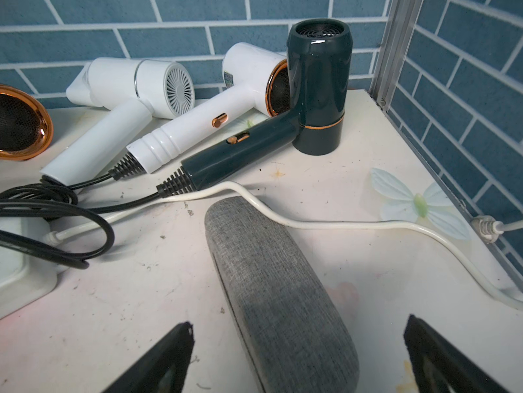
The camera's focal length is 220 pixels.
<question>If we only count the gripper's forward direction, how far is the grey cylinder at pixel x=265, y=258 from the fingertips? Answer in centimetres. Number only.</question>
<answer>6.4</answer>
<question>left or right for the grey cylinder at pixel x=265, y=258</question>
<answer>left</answer>
